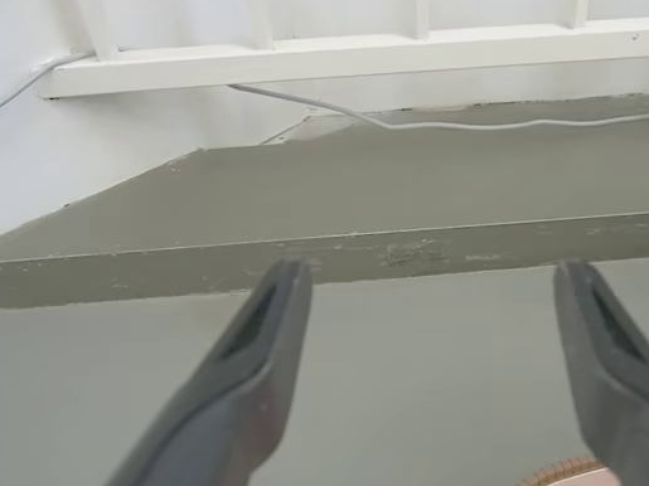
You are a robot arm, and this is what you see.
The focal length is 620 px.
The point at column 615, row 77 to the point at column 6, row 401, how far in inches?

The actual distance between the point at column 615, row 77 and the point at column 6, row 401 is close to 38 inches.

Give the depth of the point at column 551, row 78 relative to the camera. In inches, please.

The range from the camera to the point at column 551, row 78 is 38 inches.

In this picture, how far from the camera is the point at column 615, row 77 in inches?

From where the picture was taken, the point at column 615, row 77 is about 38 inches away.

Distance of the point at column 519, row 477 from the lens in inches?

The camera is separated from the point at column 519, row 477 by 22 inches.

